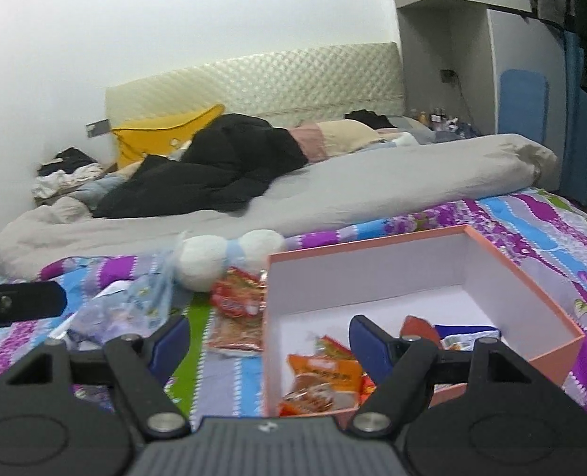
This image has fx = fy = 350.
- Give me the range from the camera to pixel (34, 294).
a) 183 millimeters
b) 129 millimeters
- b) 129 millimeters
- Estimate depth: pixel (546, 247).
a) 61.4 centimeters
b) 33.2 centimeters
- a) 61.4 centimeters
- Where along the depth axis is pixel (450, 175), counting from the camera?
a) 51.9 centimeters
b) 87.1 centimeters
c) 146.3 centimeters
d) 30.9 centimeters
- b) 87.1 centimeters
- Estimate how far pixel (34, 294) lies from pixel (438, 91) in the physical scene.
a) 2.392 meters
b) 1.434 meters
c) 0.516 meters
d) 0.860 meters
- a) 2.392 meters
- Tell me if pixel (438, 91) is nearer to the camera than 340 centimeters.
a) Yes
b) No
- a) Yes
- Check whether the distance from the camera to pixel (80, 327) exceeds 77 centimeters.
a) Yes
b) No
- b) No
